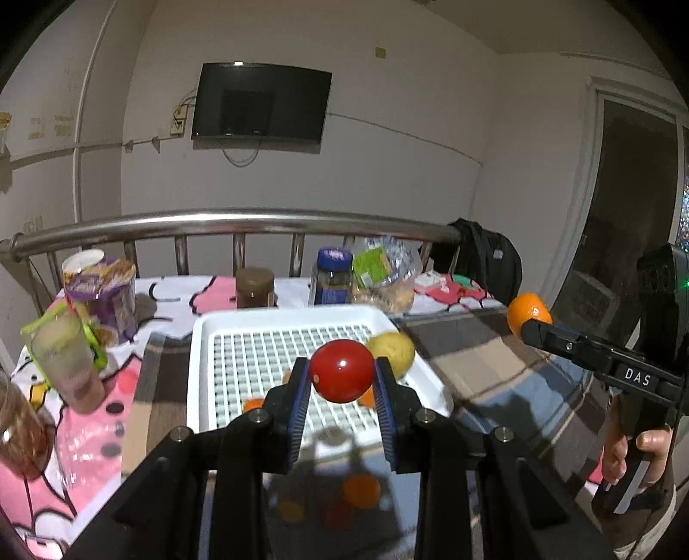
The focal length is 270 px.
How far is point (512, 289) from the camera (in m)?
0.882
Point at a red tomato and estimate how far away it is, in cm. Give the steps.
Pixel: (343, 366)
Edges: (313, 385), (372, 355)
Apparent span = sqrt((372 - 313)**2 + (385 - 355)**2) = 66 px
Real span ~ 2.8 cm
Depth = focal length * real span / apparent span = 270 * 2.8 / 66 = 11.5 cm
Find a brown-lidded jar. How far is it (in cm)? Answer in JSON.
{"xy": [254, 282], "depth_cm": 43.4}
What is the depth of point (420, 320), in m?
0.535
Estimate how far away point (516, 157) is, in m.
1.542
